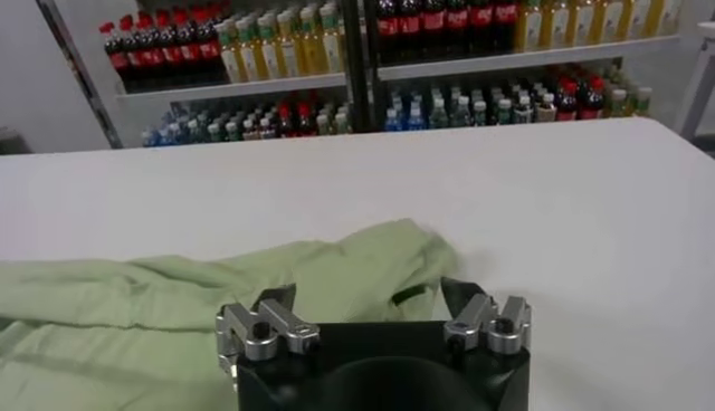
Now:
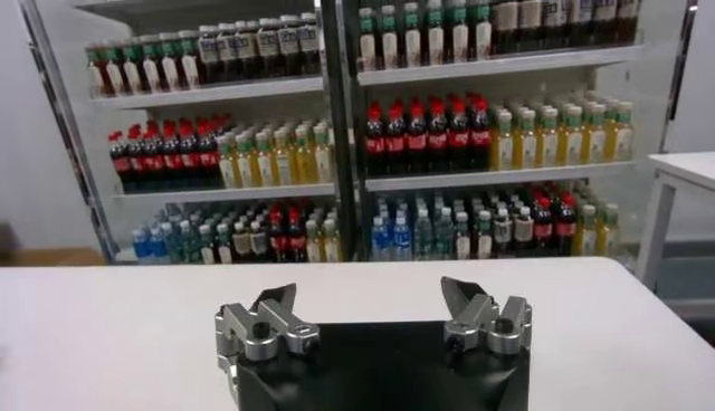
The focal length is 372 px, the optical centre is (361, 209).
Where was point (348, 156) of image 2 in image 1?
[359, 44]
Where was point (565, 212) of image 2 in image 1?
[592, 98]
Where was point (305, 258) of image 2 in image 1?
hidden
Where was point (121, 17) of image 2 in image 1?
out of view
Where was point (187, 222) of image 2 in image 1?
[194, 122]
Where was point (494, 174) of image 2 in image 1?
[518, 57]
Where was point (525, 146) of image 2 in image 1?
[555, 22]
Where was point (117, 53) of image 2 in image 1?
out of view
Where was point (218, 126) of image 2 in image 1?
[216, 13]
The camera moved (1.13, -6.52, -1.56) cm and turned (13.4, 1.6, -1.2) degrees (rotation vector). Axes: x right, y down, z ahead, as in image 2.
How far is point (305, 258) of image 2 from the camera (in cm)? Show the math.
In image 1: hidden, so can't triangulate
Estimated depth ≈ 142.3 cm
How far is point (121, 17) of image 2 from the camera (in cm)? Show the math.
In image 1: out of view, so can't triangulate
Estimated depth ≈ 147.8 cm
